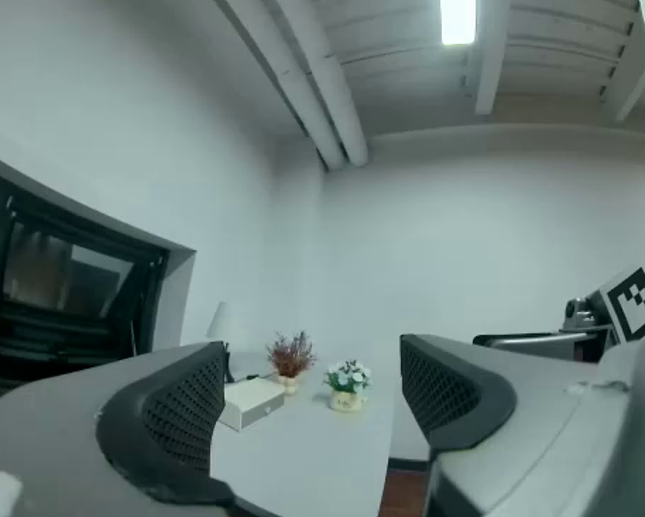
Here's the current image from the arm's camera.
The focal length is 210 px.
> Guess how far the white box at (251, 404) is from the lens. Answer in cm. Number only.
58.0
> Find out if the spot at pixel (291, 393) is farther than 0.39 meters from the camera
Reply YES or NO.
YES
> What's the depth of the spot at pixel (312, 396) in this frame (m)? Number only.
0.843
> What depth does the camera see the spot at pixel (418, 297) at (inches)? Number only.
53.4
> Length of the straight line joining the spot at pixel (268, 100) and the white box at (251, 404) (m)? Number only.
1.787
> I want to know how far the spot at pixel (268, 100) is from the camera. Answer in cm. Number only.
130.1
